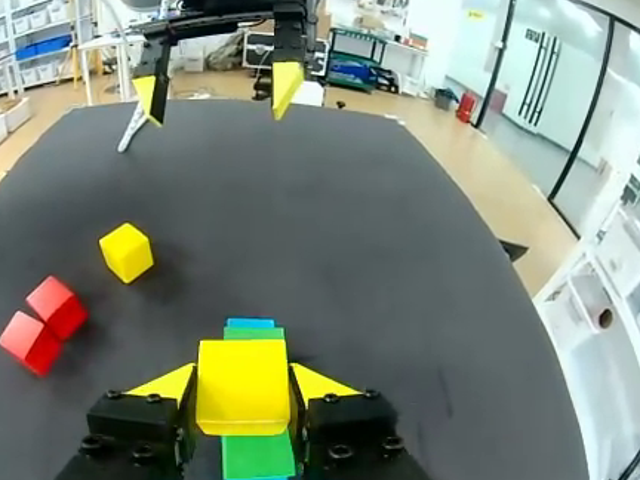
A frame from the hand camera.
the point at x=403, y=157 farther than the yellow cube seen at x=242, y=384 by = 39.3 cm
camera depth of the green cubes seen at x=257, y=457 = 10.4 cm
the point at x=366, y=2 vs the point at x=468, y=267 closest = the point at x=468, y=267
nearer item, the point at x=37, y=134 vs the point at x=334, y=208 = the point at x=334, y=208
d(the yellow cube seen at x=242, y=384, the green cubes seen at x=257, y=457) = 4.4 cm
